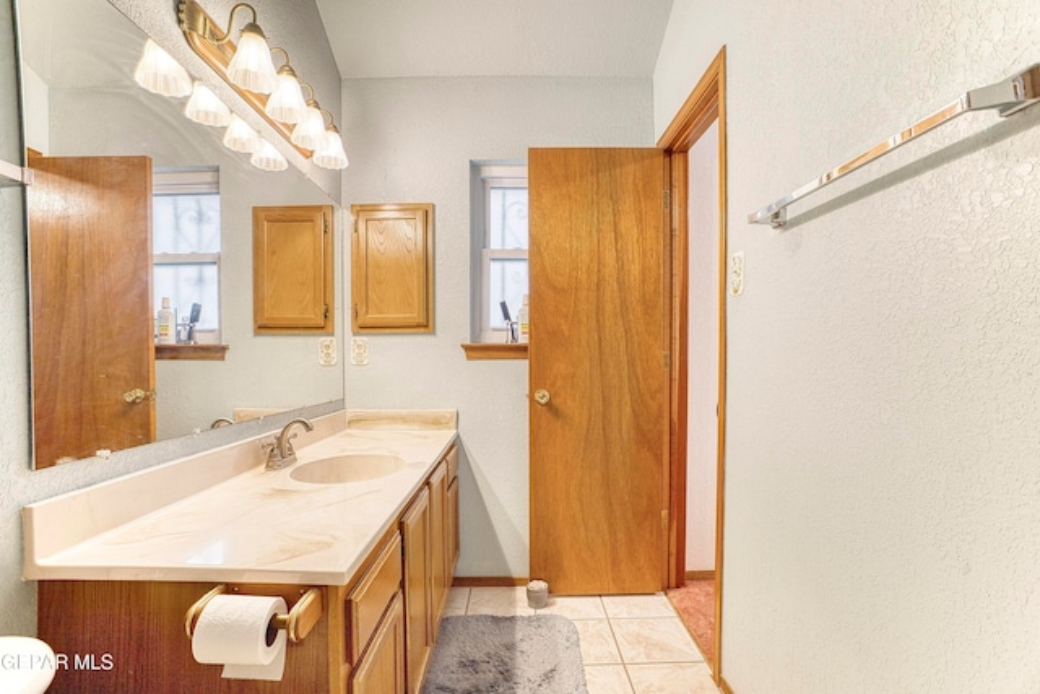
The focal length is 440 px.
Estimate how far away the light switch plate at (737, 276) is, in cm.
139.2
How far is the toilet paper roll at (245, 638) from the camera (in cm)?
71.3
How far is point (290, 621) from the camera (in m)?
0.748
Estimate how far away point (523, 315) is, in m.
2.252
